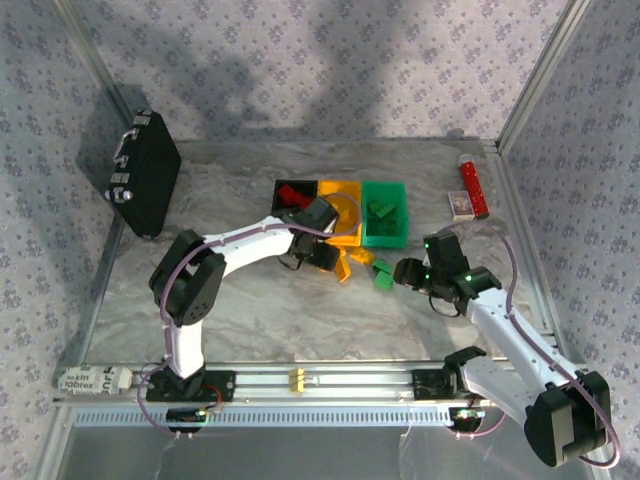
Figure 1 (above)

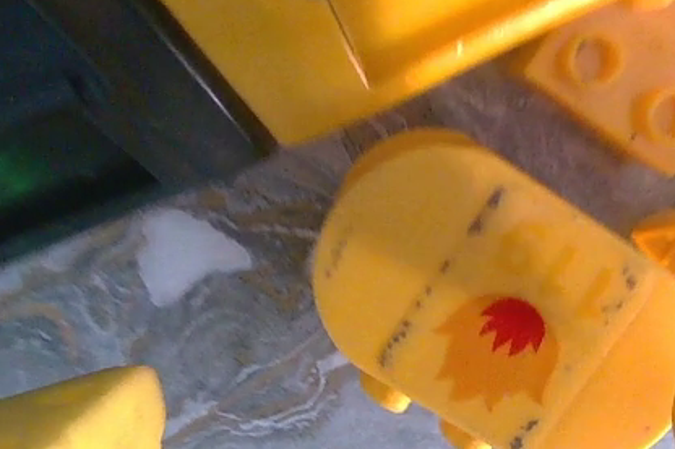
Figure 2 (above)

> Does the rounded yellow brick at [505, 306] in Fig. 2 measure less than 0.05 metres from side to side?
Yes.
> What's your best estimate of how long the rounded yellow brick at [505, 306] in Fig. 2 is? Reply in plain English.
I make the rounded yellow brick at [505, 306] in Fig. 2 about 0.063 metres.
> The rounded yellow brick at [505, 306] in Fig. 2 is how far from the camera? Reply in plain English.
0.096 metres from the camera.
